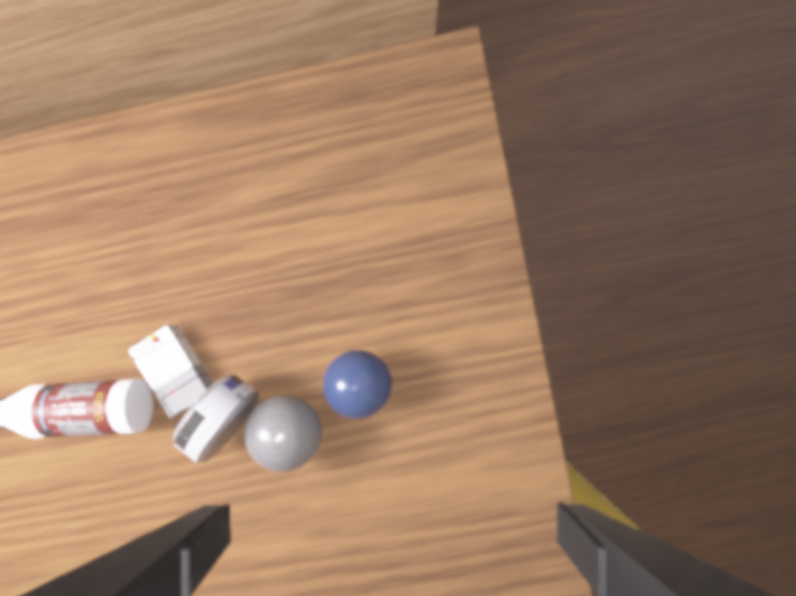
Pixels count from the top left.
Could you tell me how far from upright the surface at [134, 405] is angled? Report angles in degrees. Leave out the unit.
0
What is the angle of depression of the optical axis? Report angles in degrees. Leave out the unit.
87
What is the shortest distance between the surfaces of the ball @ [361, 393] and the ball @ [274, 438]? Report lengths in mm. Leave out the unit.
17
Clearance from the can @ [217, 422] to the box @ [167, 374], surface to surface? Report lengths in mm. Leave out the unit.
8
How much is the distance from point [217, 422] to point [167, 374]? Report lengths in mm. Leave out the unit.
102
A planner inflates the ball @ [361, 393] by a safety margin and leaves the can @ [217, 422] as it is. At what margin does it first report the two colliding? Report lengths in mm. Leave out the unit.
65
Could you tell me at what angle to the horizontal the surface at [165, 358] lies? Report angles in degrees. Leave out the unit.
0
